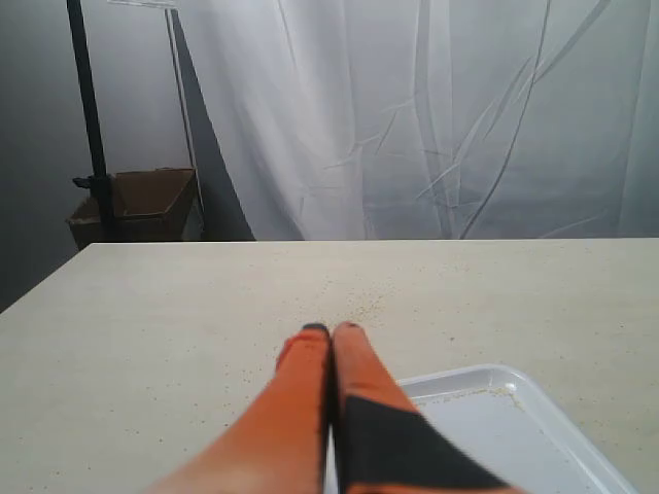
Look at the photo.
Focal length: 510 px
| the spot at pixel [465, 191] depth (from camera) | 0.890 meters |
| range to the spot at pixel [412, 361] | 0.470 meters |
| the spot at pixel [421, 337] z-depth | 0.506 meters |
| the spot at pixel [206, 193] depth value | 1.169 meters |
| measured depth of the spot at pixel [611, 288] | 0.573 meters |
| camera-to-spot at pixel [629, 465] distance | 0.353 meters |
